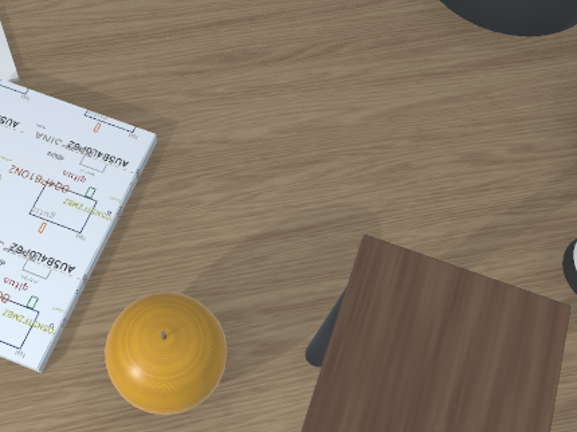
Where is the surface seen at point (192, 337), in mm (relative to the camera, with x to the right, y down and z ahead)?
(-54, 69, 358)

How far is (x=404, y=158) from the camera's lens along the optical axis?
0.507m

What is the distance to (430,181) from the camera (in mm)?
501

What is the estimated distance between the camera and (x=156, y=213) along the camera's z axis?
1.509 ft

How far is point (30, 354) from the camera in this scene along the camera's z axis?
1.292ft

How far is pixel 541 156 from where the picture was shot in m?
0.524

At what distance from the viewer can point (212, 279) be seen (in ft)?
1.456

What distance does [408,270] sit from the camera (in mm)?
304

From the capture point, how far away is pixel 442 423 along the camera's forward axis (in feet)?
0.903
